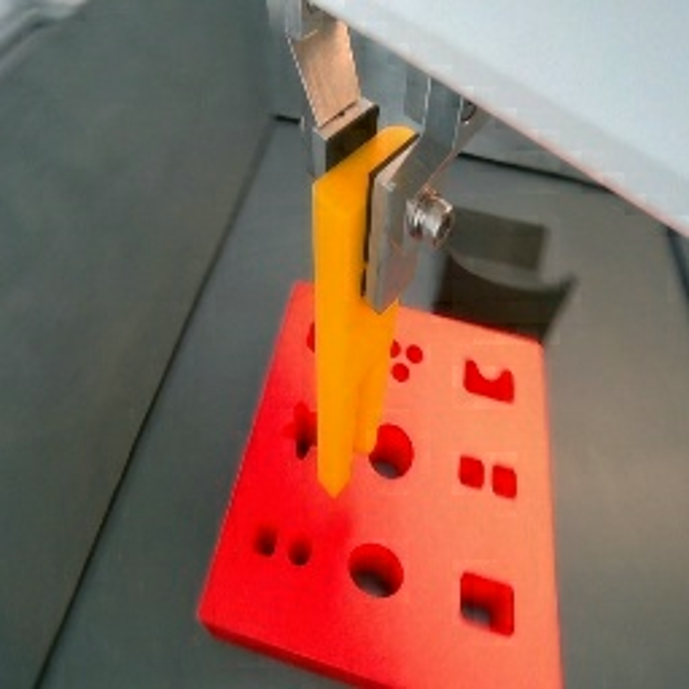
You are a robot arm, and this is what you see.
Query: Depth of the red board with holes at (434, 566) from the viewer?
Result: Looks like 11.3 in.
